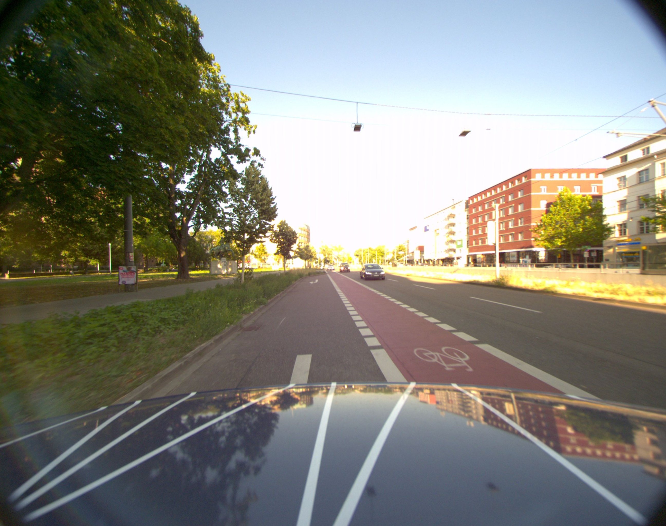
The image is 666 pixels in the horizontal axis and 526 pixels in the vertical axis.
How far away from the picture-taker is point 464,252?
7139cm

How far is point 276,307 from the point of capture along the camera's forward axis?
9579 mm

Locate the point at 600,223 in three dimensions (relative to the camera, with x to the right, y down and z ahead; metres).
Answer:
(36.93, -5.81, 32.50)

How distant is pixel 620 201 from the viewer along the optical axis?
33.7 metres

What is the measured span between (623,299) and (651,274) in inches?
187

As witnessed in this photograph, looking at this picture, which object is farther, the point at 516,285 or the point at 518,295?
the point at 516,285

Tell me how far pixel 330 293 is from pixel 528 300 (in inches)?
341

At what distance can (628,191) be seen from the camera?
107ft

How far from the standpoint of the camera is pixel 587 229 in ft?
106

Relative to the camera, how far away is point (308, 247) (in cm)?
5622

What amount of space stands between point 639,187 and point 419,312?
46.9 m

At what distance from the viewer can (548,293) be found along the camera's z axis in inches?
365

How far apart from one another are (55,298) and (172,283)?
22.1 ft

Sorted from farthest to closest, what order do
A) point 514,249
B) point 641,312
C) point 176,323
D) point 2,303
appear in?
1. point 514,249
2. point 2,303
3. point 641,312
4. point 176,323

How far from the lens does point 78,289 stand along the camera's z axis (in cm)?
1372

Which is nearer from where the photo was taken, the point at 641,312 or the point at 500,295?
the point at 641,312

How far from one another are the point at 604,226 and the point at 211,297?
46877 mm

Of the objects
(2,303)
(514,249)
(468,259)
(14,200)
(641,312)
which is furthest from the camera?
(468,259)

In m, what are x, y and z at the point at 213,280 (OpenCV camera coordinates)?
(-10.52, 1.30, 20.46)

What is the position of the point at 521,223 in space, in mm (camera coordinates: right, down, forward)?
(40590, -9089, 50805)

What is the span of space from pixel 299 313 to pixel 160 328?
3.88 metres

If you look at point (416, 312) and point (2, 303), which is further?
point (2, 303)

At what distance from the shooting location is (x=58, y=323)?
17.4 ft
